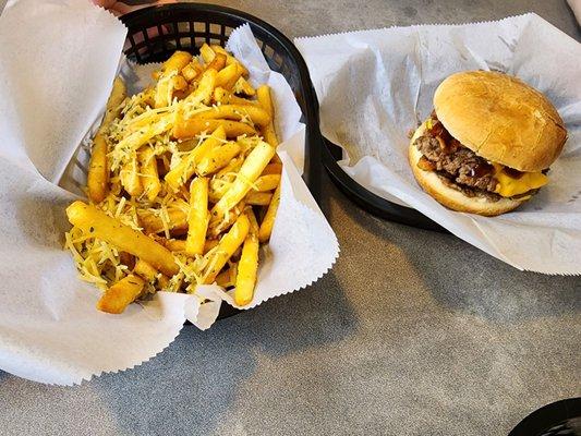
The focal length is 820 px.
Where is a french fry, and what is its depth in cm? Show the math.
Position in the image: (101, 145)
Edge pixels: (93, 201), (118, 77)
Apparent size = √((118 − 93)² + (201 − 77)²) = 126 px
Real size ≈ 8.5 cm
Depth = focal length × real size / apparent size = 820 × 8.5 / 126 = 55.3 cm
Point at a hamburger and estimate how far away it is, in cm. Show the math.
Position in the image: (486, 143)
Edge pixels: (419, 183), (551, 104)
Apparent size = √((551 − 419)² + (183 − 104)²) = 154 px
Real size ≈ 11.3 cm
Depth = focal length × real size / apparent size = 820 × 11.3 / 154 = 60.2 cm
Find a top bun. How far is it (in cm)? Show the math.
Position in the image: (500, 119)
Edge pixels: (438, 87), (560, 149)
Apparent size = √((560 − 438)² + (149 − 87)²) = 137 px
Real size ≈ 10.0 cm
Depth = focal length × real size / apparent size = 820 × 10.0 / 137 = 59.9 cm
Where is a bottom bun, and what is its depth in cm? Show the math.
Position in the image: (454, 194)
Edge pixels: (408, 157), (505, 213)
Apparent size = √((505 − 408)² + (213 − 157)²) = 112 px
Real size ≈ 8.3 cm
Depth = focal length × real size / apparent size = 820 × 8.3 / 112 = 60.8 cm
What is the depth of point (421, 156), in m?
0.626
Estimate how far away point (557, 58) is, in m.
0.674
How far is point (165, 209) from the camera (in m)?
0.541
